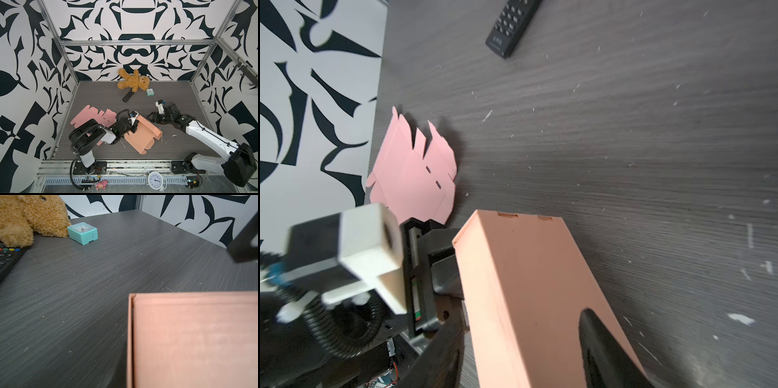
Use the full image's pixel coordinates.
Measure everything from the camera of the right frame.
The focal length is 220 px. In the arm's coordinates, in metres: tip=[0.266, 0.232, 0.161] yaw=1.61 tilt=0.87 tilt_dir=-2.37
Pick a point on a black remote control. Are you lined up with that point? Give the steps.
Black remote control: at (512, 27)
Spot straight below the gripper: (615, 269)
Offset right in the image ≈ -0.101 m
Offset up in the image ≈ 0.277 m
Image right, in the arm's axes = (cos(yaw), sin(yaw)) = (cos(1.61), sin(1.61)) = (-0.039, 0.999)
Image up, in the arm's axes = (-sin(yaw), cos(yaw)) = (-0.999, -0.039)
Move = offset right × image right + offset up × image up = -0.101 × (-0.039, 0.999) + 0.277 × (-0.999, -0.039) = (-0.273, -0.112) m
Target = tip + move = (0.266, 0.232) + (-0.273, -0.112) = (-0.007, 0.120) m
Length of the move = √((-0.273)² + (-0.112)²) = 0.295 m
Lined up (within 0.02 m)? 0.295 ≥ 0.02, so no
